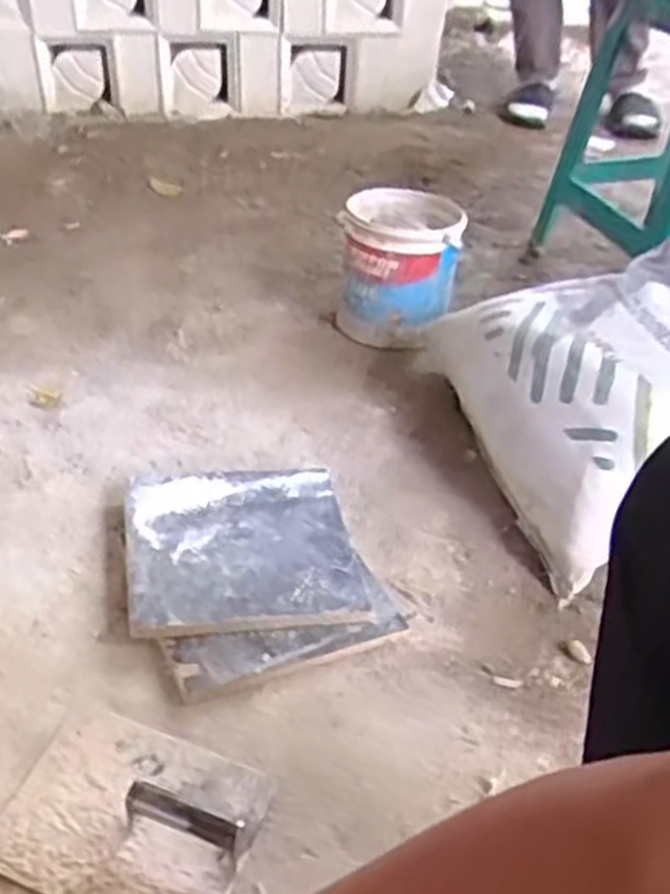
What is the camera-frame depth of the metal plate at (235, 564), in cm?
101.3
